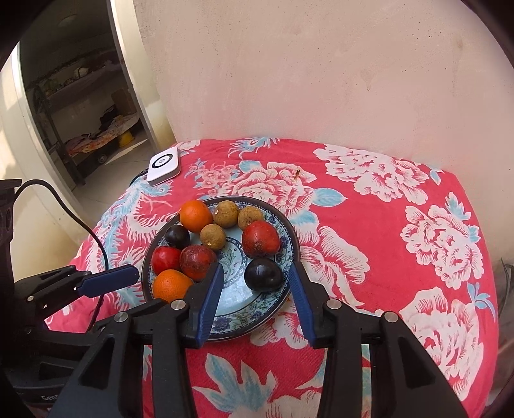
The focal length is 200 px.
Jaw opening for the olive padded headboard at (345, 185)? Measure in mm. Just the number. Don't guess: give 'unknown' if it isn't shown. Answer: unknown
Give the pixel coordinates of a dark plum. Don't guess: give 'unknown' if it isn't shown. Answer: (263, 274)
